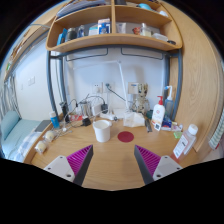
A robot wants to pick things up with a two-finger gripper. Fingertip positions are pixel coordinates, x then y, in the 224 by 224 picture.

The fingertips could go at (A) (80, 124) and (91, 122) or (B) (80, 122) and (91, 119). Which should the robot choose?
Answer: B

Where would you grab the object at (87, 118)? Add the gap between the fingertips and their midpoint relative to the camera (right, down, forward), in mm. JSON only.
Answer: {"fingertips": [[79, 122], [92, 119]], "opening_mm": 86, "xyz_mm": [-171, 61, 551]}

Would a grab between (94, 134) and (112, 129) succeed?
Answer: Yes

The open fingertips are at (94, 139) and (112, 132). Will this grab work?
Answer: No

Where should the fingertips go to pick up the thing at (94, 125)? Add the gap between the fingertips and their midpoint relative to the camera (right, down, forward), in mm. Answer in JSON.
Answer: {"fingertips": [[92, 130], [111, 128]], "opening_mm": 90, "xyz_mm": [-50, 87, 421]}

